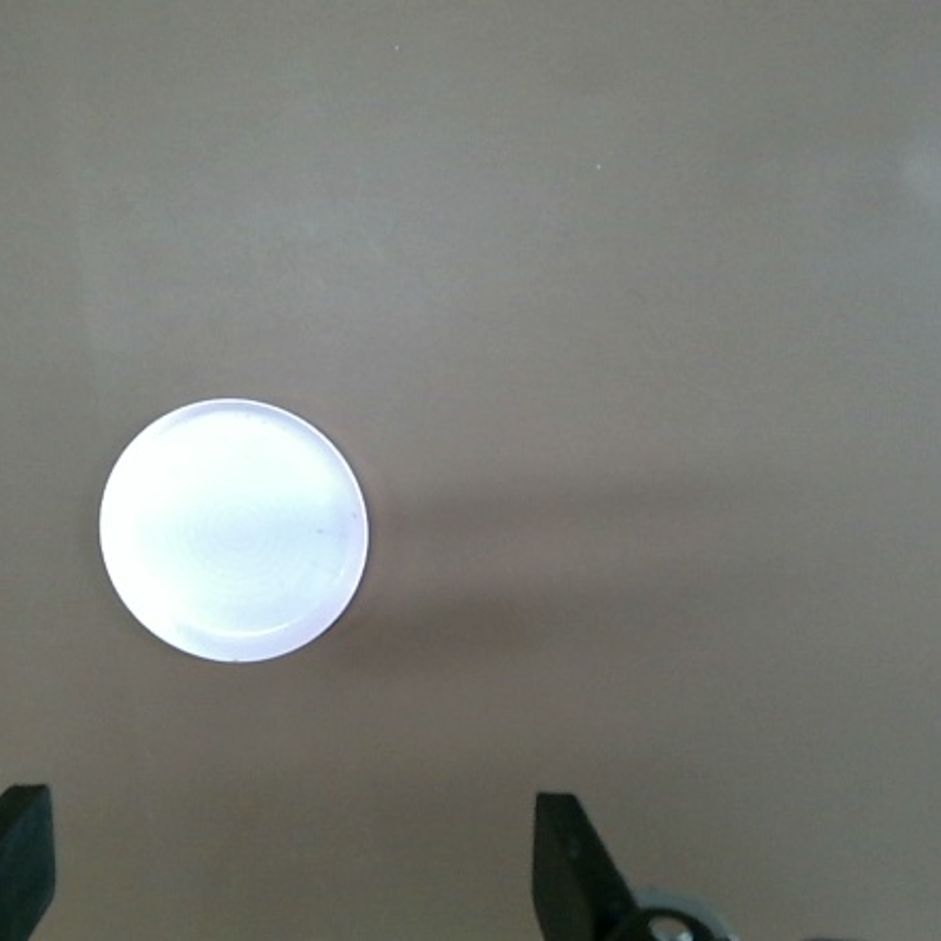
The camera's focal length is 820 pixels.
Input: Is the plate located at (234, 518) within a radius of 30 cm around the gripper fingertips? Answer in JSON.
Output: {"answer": false}
